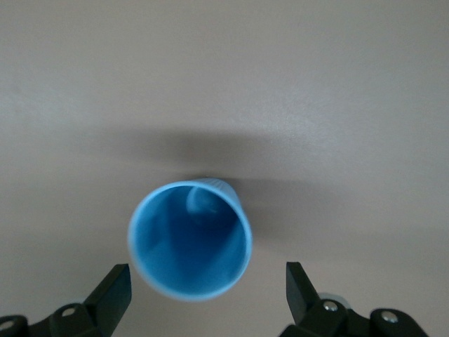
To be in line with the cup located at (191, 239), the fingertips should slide 2.2 cm to the left.
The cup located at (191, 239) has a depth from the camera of 25.9 cm.
